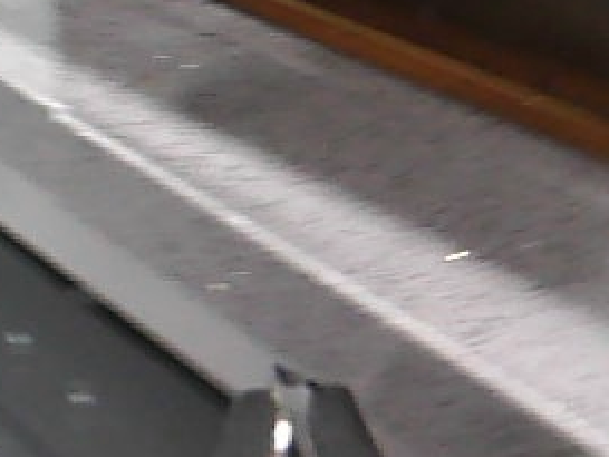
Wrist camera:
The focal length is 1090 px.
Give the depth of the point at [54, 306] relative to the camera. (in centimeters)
47.5cm.
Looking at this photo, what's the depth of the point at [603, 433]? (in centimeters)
26.7cm.
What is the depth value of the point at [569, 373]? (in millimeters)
286mm.
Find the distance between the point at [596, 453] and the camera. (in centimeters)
26.4cm.
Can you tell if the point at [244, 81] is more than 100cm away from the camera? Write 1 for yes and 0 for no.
0
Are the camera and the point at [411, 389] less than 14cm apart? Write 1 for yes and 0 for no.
0
